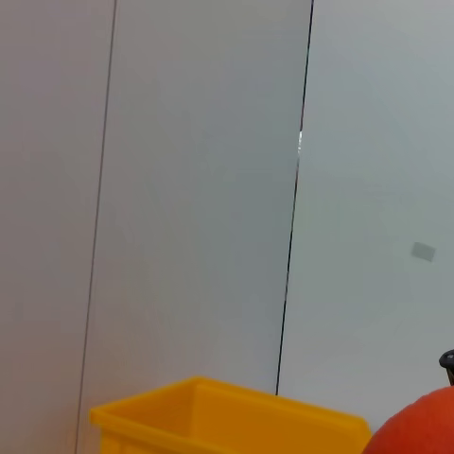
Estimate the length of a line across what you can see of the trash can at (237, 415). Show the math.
Physical size ≈ 21.5 cm
Endpoints: (90, 415), (352, 415)
Size in pixels = 352 - 90 = 262 px
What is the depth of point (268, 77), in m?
0.76
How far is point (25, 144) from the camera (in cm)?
43.0
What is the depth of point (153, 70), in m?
0.55
